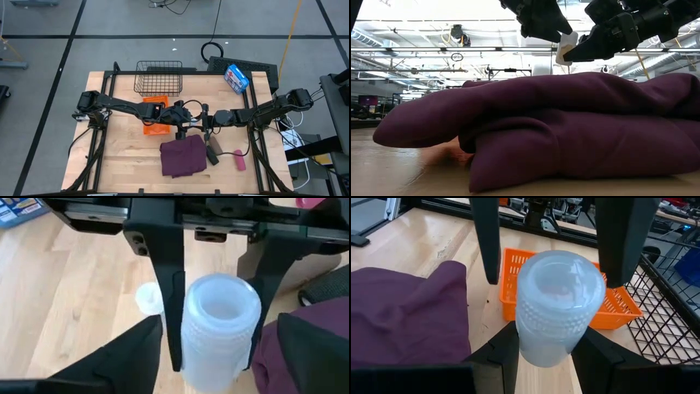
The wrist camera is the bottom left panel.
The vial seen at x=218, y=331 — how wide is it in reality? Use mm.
31mm
